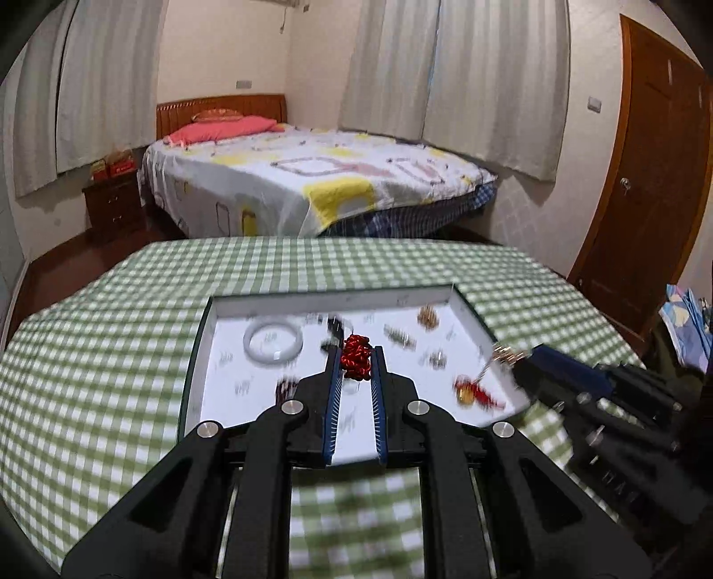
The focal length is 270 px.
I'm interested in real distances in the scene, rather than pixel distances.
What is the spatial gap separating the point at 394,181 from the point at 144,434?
0.833 meters

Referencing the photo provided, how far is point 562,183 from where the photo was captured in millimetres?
1233

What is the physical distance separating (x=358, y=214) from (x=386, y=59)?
1.653 m

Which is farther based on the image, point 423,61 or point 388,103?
point 388,103

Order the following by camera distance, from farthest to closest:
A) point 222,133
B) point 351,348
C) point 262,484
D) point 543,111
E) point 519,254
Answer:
point 222,133
point 543,111
point 519,254
point 351,348
point 262,484

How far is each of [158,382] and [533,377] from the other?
1.112ft

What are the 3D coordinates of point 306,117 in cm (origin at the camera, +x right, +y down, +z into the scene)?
(-49.7, -167.4, 230.0)

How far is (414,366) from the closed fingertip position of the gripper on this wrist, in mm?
187

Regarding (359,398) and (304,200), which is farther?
(304,200)

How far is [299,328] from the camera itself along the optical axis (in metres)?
0.319

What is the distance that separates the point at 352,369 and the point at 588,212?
182.8 centimetres

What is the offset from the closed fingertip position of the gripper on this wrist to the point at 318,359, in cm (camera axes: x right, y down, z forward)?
(-4.2, 4.4, 16.4)

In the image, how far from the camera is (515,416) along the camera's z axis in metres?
0.220

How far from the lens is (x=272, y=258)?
1.616 ft

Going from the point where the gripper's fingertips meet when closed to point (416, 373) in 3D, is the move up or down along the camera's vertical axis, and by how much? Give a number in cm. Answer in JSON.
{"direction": "down", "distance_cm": 6.0}

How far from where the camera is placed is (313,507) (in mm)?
166

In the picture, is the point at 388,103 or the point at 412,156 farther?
the point at 388,103

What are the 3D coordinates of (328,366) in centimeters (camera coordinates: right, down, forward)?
(-1.1, 3.1, 10.5)

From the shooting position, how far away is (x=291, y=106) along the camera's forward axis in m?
2.354

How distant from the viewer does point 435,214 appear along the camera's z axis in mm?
1081

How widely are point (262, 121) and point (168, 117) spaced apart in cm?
84.6

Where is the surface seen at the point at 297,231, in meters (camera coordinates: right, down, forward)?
(-0.133, -0.126, 0.594)

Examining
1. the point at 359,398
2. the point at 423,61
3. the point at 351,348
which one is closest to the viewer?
the point at 351,348

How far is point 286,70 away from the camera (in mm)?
2170

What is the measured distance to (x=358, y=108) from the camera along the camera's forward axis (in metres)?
1.838

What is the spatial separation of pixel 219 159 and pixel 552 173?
1.750 meters

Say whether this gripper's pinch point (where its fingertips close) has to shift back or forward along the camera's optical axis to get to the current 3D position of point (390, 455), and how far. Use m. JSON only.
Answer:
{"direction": "back", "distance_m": 0.065}
